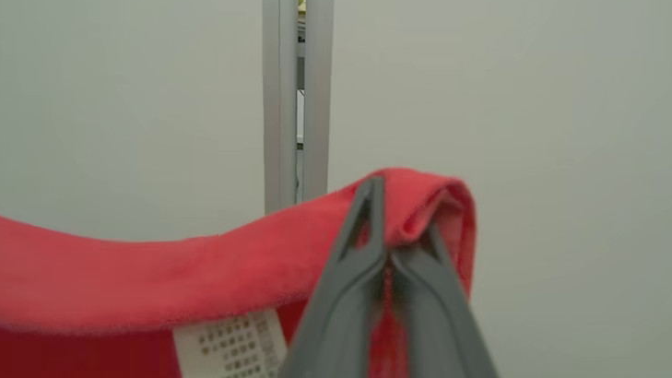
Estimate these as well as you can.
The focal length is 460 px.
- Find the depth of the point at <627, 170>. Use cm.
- The point at <627, 170> sits about 48.2 cm away.
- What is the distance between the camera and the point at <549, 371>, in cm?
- Around 57.6 cm.
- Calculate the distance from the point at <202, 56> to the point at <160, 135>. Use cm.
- ~11.1 cm
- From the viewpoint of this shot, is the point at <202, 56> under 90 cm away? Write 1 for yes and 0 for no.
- 1
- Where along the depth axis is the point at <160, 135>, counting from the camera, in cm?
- 57.4 cm, roughly.
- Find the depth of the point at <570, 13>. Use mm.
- It's 434 mm away.
